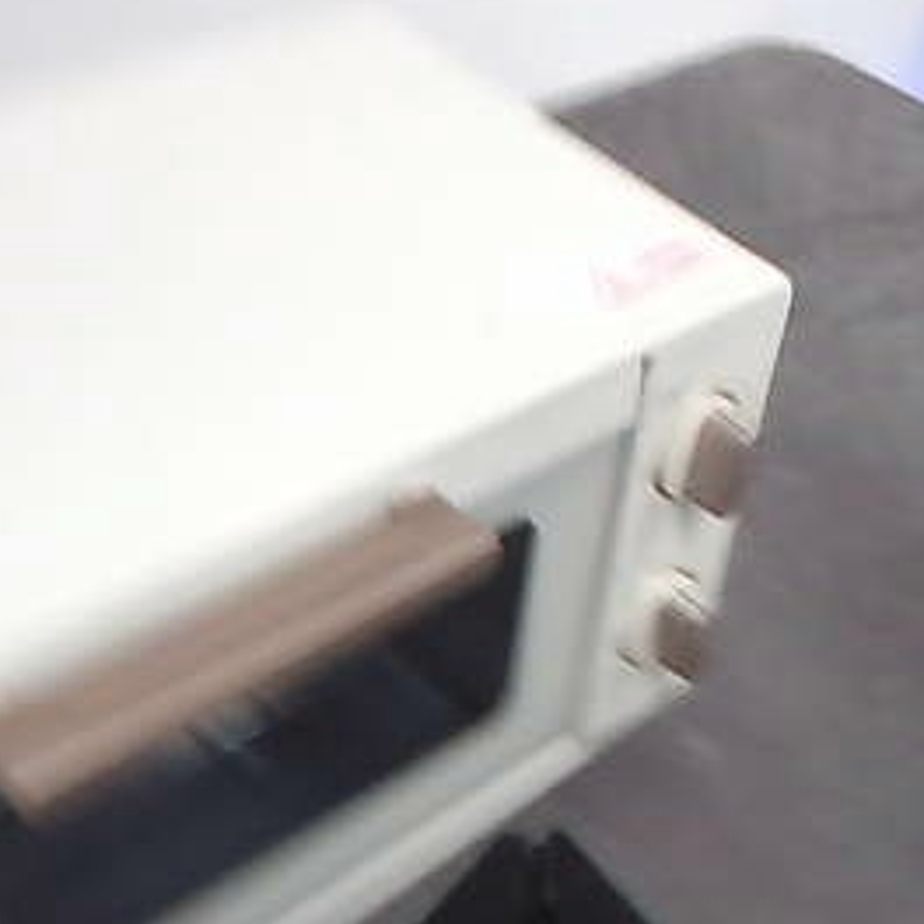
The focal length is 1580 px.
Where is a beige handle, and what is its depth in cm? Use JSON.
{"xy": [78, 729], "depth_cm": 33.8}
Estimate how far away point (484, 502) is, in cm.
43.9
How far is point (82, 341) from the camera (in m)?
0.417
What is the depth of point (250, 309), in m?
0.435
